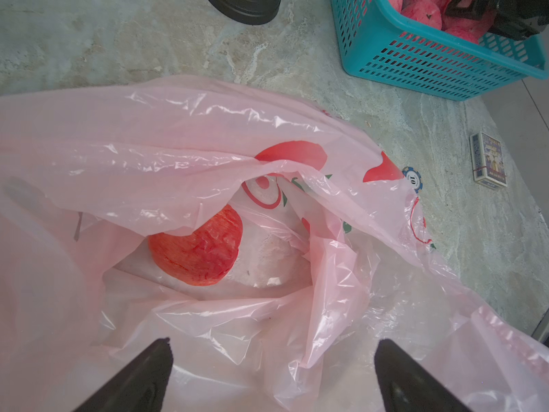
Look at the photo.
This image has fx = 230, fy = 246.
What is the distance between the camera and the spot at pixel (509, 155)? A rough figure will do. 466 millimetres
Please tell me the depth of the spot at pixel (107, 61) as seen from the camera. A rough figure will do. 233 millimetres
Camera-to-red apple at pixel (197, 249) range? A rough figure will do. 164 millimetres
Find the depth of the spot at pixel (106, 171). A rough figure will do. 111 millimetres
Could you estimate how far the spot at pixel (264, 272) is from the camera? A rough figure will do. 236 millimetres
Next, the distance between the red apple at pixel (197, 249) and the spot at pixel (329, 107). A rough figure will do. 256 millimetres
